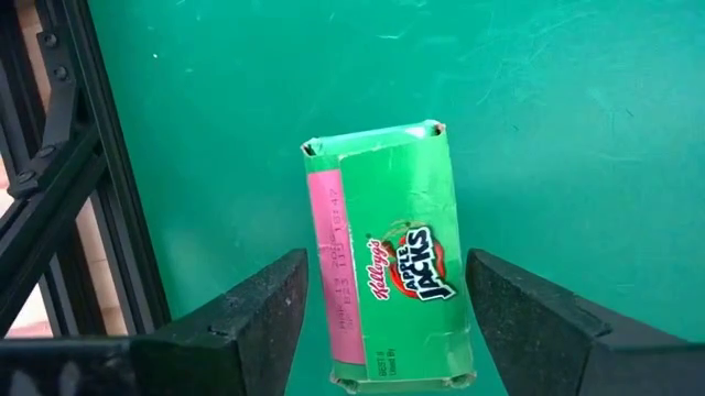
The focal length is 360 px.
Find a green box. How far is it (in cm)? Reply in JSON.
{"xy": [380, 172], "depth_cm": 10.0}
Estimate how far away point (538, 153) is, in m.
0.218
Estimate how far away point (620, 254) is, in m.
0.217
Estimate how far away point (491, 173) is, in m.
0.223
